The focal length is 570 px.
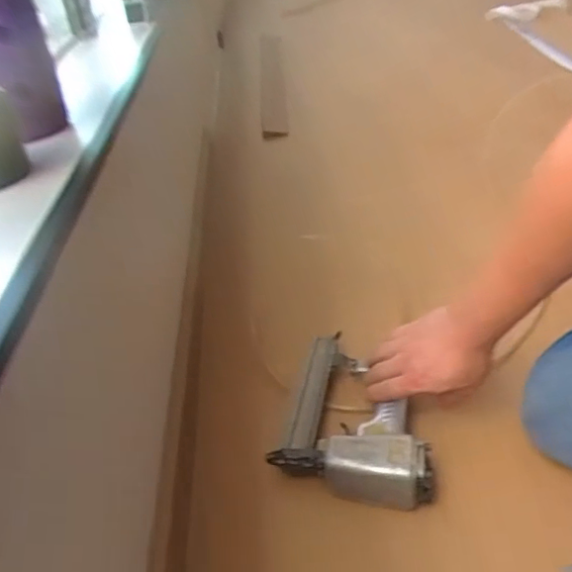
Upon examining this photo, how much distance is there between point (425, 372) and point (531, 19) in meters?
2.280

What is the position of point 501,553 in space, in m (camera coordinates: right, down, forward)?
(0.224, 0.279, 0.597)

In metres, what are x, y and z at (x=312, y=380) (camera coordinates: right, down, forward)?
(0.032, 0.116, 0.705)

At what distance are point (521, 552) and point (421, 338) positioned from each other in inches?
9.42

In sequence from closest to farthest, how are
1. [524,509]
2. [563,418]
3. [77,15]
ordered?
[563,418]
[524,509]
[77,15]

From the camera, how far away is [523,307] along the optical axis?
51.4cm

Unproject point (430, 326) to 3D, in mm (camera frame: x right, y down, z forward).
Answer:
(157, 43, 620)

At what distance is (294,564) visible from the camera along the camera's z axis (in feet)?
2.071

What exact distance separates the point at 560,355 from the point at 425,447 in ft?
0.534

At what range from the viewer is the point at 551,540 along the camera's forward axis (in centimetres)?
58.6

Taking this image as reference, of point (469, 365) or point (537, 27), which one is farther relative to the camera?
point (537, 27)

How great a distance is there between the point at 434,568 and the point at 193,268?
92.2cm

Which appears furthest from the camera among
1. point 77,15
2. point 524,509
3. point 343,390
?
point 77,15

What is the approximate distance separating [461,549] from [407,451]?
136mm

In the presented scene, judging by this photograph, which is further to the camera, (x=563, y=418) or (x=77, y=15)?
(x=77, y=15)

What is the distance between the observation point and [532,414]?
576 millimetres

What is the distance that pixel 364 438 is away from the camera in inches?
23.54

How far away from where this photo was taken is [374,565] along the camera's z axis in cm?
62.2

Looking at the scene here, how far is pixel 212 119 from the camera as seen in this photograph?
1628 mm

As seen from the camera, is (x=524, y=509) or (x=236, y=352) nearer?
(x=524, y=509)

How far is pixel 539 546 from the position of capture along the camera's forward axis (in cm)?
58.6

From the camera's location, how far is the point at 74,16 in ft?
3.093

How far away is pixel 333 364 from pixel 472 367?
0.200m
